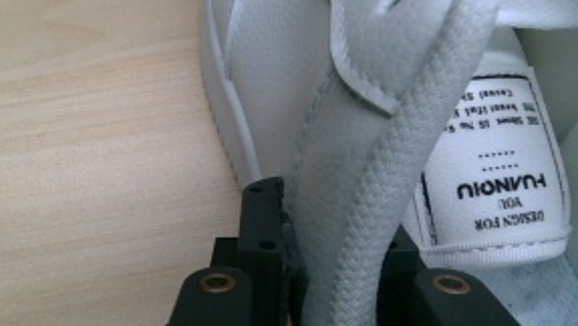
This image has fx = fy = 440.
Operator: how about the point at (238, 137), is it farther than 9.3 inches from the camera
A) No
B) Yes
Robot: A
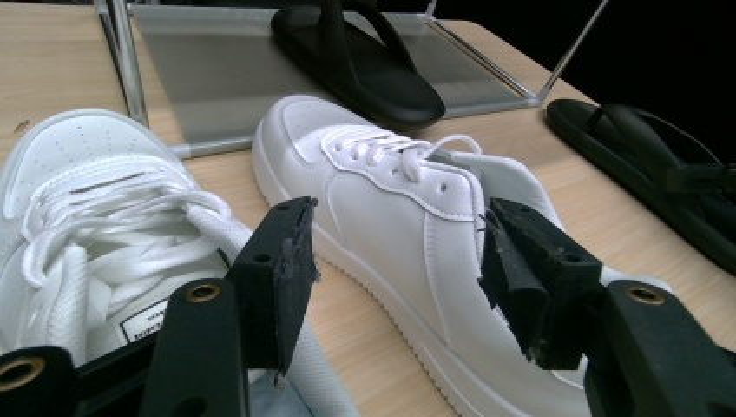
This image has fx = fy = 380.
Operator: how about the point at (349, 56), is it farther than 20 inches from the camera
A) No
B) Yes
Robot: A
